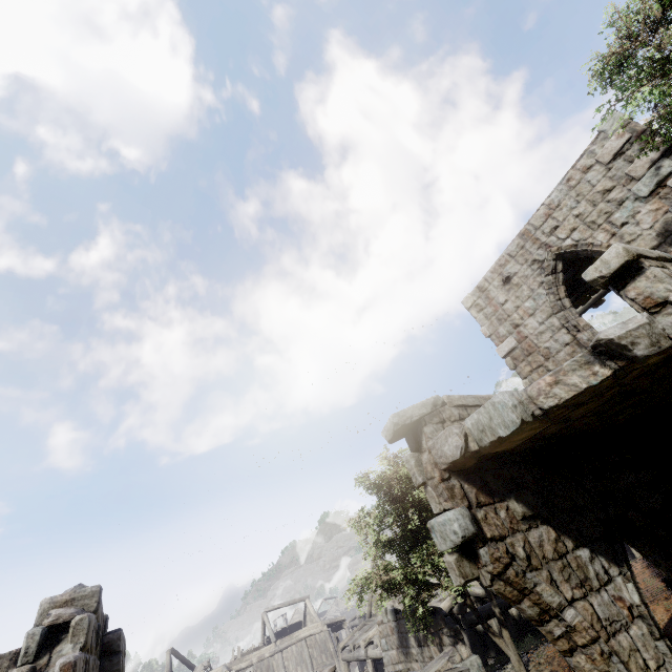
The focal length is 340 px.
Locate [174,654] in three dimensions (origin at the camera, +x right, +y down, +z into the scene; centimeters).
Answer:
(-1566, 3097, 3266)

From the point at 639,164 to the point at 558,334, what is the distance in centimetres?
407

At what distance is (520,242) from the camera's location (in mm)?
9820

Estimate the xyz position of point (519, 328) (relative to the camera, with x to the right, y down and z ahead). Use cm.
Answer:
(535, -23, 981)

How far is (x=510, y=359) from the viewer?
10.0 meters

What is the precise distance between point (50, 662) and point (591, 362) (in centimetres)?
765

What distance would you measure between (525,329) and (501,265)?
2142 millimetres

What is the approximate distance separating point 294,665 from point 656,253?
1635 inches

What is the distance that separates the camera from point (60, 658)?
4020mm

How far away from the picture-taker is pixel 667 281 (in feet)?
11.0

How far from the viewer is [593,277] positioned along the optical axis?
379 cm

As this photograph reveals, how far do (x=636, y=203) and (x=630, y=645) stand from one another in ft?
26.5

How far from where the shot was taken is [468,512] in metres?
4.35

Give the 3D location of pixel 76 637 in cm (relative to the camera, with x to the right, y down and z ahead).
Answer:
(-357, 414, 461)

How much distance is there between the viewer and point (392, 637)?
13.4 metres

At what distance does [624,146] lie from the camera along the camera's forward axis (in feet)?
25.0

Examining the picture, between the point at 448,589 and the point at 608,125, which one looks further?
the point at 448,589

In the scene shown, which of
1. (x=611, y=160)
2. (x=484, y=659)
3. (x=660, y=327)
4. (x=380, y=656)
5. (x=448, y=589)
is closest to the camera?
(x=660, y=327)

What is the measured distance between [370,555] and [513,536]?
1069cm

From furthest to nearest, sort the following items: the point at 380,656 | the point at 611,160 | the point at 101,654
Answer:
the point at 380,656 → the point at 611,160 → the point at 101,654

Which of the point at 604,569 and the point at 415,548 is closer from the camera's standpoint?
the point at 604,569

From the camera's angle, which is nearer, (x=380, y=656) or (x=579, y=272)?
(x=579, y=272)

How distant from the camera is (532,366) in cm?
944
